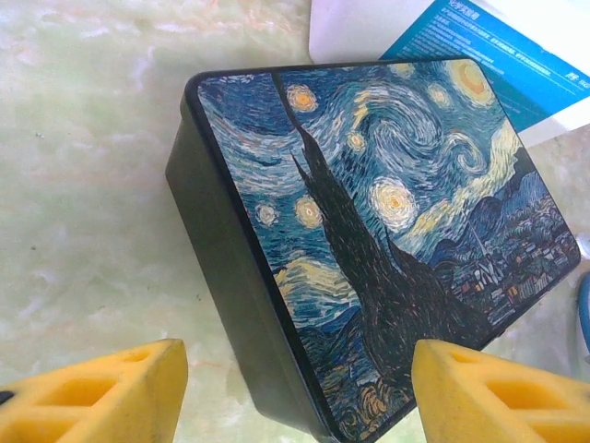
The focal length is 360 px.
**Question:** How far is the tin located at (388, 230) from where the picture was taken? Measure in centimeters.
**Answer:** About 18.6 cm

